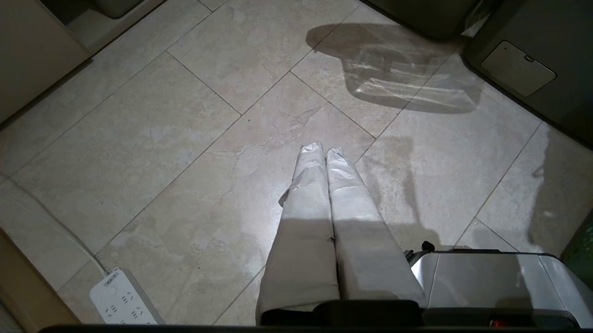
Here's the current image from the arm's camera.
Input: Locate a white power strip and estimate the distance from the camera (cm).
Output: column 123, row 300, 70.9cm
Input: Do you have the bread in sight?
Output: no
